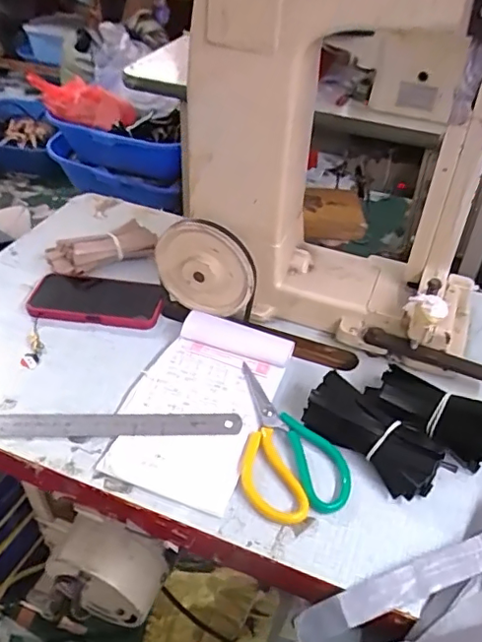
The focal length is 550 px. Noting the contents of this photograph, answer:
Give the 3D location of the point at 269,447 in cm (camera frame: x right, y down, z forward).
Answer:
(2.9, 13.1, 57.0)

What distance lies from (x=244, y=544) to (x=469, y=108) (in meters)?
0.485

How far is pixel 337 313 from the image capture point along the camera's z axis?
0.700 meters

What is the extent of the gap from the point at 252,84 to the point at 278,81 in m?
0.034

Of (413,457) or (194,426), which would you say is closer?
(413,457)

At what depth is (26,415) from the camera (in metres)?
0.580

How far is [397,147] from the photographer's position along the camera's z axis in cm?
165.2

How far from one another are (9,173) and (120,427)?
2396mm

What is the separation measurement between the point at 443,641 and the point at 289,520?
152mm

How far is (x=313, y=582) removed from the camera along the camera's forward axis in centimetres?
47.3

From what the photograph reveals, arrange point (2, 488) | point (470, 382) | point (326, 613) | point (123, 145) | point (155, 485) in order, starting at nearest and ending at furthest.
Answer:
point (326, 613) → point (155, 485) → point (470, 382) → point (2, 488) → point (123, 145)

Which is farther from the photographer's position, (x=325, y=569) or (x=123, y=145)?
(x=123, y=145)

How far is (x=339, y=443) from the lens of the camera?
569mm

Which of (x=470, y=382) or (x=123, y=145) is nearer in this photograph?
(x=470, y=382)

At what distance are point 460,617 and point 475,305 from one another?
1.490 ft

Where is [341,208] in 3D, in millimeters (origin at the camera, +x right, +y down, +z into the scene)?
(279, -313, 1531)

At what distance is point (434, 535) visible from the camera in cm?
49.9

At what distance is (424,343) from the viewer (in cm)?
65.2

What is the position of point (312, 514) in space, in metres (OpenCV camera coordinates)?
(0.067, 0.181, 0.515)

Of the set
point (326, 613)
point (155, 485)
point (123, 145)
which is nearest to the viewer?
point (326, 613)

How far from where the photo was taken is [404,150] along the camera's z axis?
166.5cm

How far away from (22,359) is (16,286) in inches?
6.36

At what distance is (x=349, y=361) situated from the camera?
685mm
